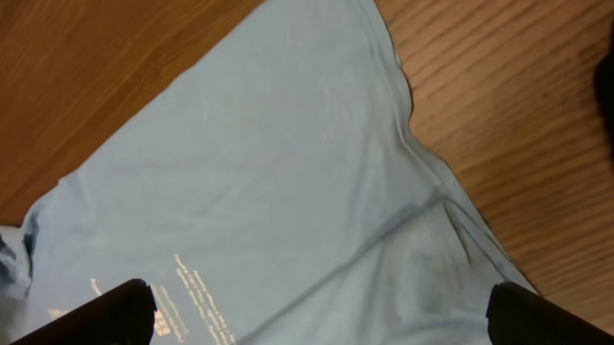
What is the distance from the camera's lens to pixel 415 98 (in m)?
0.256

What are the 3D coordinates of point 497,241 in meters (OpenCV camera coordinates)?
(0.130, 0.047, 0.247)

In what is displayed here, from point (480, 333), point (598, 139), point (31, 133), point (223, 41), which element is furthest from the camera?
point (31, 133)

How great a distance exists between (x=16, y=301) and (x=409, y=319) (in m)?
0.472

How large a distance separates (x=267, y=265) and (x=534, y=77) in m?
0.244

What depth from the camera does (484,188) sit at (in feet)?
0.806

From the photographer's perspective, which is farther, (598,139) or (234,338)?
(234,338)

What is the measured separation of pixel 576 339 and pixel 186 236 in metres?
0.328

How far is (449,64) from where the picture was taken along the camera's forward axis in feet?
0.802

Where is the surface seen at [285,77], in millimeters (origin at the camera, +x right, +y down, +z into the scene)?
(-17, -75, 291)

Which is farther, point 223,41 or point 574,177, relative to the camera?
point 223,41

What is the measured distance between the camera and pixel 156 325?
37.7 centimetres

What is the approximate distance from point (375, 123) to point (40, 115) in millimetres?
366

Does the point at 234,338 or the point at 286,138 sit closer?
the point at 286,138

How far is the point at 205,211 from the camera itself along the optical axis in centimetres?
33.6

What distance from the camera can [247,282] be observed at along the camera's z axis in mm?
328

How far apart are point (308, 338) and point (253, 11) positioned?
0.273 m

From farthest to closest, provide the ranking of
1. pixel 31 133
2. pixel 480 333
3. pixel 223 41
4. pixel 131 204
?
pixel 31 133 → pixel 131 204 → pixel 223 41 → pixel 480 333

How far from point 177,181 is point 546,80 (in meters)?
0.303

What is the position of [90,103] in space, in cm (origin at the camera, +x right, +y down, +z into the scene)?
(-21.7, -7.0, 37.6)

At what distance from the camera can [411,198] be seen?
0.264m

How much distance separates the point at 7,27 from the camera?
1.347 ft

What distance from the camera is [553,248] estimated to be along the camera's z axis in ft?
0.767
